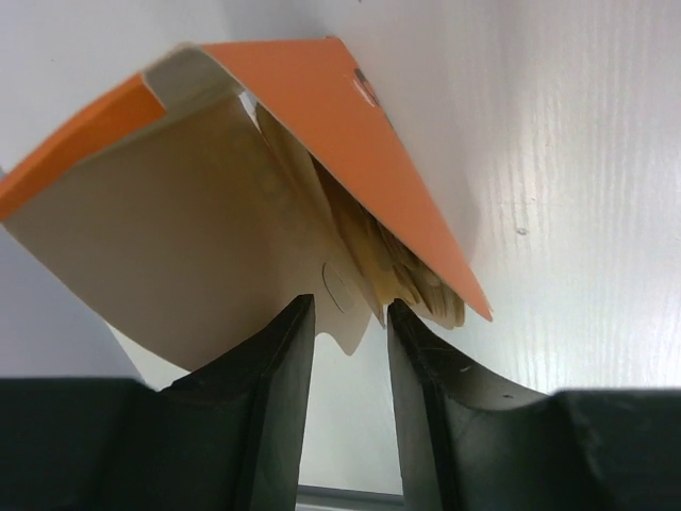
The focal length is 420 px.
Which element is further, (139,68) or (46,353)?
(46,353)

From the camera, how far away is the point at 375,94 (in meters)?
0.173

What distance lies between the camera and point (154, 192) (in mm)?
104

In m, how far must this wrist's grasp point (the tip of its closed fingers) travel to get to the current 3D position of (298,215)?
0.044

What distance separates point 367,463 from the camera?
0.312 meters

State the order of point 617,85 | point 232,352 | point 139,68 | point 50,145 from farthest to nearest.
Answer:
1. point 139,68
2. point 617,85
3. point 232,352
4. point 50,145

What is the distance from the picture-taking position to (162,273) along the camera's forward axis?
10.5cm

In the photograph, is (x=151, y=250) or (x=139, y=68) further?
(x=139, y=68)

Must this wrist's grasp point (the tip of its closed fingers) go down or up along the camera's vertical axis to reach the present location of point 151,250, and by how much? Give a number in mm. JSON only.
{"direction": "up", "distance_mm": 20}

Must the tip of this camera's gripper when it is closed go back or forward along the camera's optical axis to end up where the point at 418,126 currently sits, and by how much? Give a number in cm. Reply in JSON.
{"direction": "forward", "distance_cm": 2.7}

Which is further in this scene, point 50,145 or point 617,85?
point 617,85

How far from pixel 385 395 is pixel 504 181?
15.7 centimetres

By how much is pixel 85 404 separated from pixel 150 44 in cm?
20.2

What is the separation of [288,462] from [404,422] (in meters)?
0.032

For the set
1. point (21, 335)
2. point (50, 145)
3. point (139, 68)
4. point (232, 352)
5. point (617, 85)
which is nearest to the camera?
point (50, 145)

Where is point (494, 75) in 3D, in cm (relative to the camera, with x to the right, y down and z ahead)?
(5.7, -7.0, 15.9)

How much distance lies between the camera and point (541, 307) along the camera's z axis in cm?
20.5

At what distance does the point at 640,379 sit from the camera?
211mm

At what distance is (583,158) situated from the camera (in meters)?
0.165

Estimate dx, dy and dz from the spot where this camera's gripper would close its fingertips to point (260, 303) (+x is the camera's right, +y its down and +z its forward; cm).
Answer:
(-3.0, -0.3, -1.0)

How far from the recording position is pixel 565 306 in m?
0.201

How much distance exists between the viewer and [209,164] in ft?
0.417

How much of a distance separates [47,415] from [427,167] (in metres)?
0.171

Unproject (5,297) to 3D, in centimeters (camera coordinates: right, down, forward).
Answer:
(-26.4, 3.2, 31.9)

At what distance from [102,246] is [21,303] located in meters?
0.312

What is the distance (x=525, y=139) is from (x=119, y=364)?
1.099 ft

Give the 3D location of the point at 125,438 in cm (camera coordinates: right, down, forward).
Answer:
(-2.0, 1.6, 3.7)
